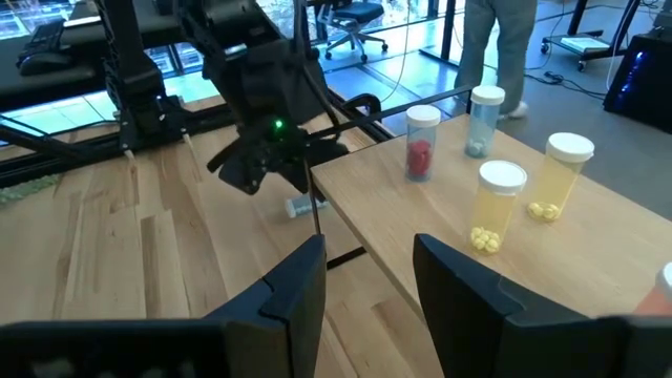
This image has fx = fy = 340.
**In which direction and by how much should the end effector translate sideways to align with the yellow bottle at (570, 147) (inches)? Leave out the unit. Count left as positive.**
-5.4

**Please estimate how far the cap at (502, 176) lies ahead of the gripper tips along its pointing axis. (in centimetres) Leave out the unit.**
9.2

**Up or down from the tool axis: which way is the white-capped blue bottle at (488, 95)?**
up

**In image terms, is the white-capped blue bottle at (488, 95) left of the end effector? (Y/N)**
N

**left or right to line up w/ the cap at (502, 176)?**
right

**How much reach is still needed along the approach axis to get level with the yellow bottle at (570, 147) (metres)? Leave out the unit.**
0.119

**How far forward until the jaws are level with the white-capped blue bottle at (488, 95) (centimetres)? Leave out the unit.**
19.7

